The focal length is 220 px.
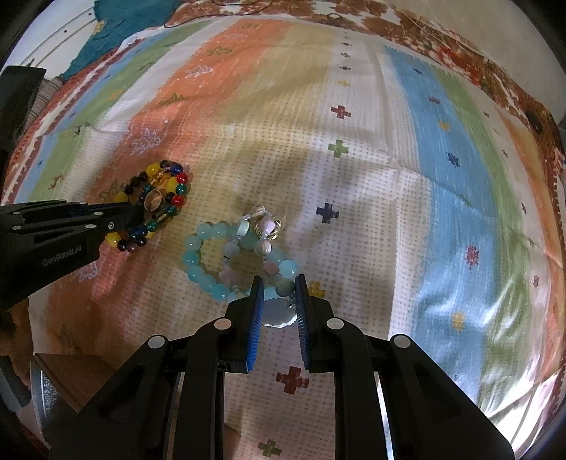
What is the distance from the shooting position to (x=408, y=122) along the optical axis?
0.621 ft

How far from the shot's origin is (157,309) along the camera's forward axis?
12.6 cm

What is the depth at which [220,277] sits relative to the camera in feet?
0.443

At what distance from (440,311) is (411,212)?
0.273 feet

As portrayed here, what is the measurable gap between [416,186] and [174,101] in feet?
0.868

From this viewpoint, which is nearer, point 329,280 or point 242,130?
point 329,280

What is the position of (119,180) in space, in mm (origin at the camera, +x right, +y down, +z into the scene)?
(-156, -49, 162)

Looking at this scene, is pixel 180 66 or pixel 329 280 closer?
pixel 329 280

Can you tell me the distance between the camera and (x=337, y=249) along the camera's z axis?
14.1 centimetres

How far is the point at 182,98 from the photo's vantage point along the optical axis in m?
0.200

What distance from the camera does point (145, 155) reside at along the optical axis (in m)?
0.172

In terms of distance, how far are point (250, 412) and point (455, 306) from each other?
0.567 ft

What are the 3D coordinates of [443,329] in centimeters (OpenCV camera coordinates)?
(12.5, 7.6, 12.2)

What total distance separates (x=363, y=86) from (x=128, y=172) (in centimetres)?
27.7

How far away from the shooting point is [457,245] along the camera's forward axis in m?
0.141

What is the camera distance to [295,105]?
18.6 centimetres

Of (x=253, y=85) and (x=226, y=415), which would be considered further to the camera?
(x=253, y=85)

